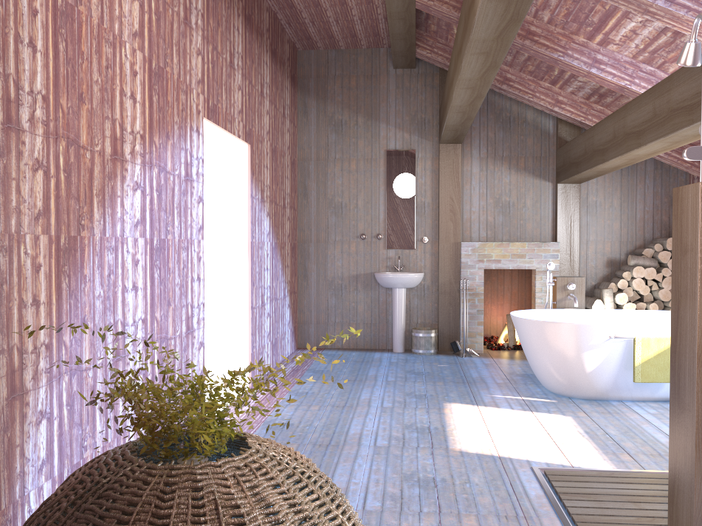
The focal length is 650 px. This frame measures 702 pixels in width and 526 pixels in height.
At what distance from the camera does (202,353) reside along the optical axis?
14.9 feet

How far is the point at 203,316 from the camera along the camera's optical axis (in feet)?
14.9

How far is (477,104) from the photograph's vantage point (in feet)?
18.3

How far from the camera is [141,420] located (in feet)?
4.74

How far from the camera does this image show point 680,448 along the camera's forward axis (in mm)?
2526

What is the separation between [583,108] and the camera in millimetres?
6993

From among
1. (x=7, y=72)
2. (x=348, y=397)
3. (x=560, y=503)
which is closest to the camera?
(x=7, y=72)

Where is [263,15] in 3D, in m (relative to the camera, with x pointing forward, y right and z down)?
(6.25, -0.84, -2.35)

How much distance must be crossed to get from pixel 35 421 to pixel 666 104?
4176 mm

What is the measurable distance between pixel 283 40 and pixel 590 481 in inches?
219

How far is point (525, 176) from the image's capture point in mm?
7760

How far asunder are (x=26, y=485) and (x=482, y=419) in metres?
3.12

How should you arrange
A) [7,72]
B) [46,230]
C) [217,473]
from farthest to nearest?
[46,230]
[7,72]
[217,473]

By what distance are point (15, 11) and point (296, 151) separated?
18.2 ft

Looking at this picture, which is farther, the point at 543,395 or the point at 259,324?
the point at 259,324

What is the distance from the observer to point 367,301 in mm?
7964

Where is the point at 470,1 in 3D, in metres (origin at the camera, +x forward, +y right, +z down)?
(3.75, 0.68, -1.50)

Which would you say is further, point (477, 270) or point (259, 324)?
point (477, 270)

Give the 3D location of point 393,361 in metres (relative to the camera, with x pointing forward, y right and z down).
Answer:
(7.07, 0.45, 1.07)

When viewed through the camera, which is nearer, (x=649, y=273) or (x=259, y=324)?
(x=259, y=324)

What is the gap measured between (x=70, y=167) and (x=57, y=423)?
1086 millimetres

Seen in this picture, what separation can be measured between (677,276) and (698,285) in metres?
0.20

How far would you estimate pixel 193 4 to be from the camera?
4343mm
